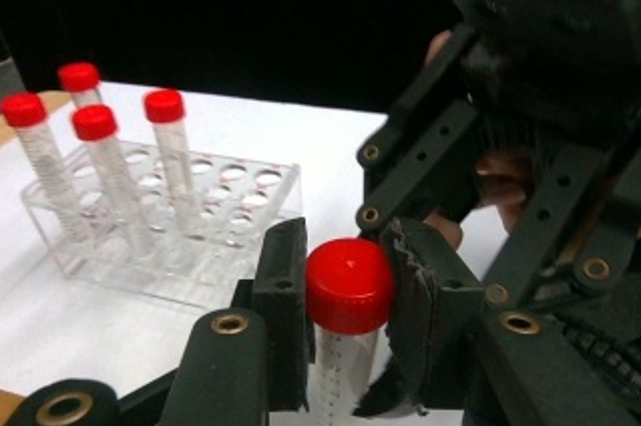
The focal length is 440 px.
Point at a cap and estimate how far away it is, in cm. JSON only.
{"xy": [350, 276], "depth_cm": 8.5}
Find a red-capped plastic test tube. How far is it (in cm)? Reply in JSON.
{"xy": [95, 125], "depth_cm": 21.7}
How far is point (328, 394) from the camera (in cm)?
10.6
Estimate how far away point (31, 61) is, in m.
1.252
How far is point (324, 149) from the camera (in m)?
0.434
